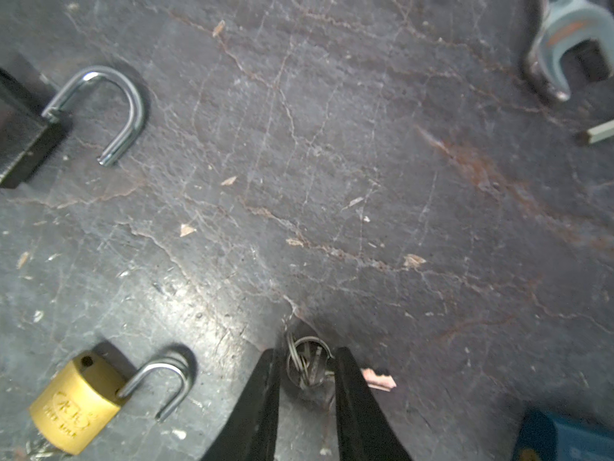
Please verify whether the lens is less than 20 centimetres from the brass padlock @ 78,402.
=> Yep.
In this picture, how far from the camera is the spot at pixel 375,274? Measure in centimetres. Number only.
=> 10.1
Measure the spot at pixel 414,418 to the spot at pixel 375,274, straight line. Measure in centimetres. Number only.
=> 5.6
Now find how far the spot at pixel 480,188 is from the spot at pixel 146,186. Measure in centimetres. Number only.
=> 12.9
Distance of the spot at pixel 319,265 from the lens? Measure in centimetres. Number only.
=> 10.1
Please report the distance between the lens and the spot at pixel 146,186. Measure in centimetres. Number only.
=> 10.0
Is the spot at pixel 81,378 at less than 20 centimetres from the camera?
=> Yep.
